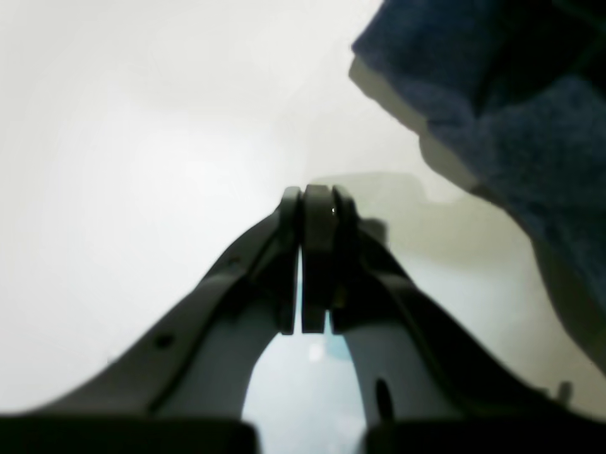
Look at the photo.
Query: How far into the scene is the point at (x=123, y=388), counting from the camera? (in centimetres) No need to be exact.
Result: 5
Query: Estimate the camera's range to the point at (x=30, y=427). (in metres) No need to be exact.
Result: 0.04
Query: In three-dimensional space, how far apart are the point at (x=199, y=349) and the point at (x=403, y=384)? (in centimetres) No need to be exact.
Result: 4
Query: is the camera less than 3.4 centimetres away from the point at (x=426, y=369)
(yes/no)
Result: No.
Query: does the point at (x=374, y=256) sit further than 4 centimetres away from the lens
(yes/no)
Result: Yes.
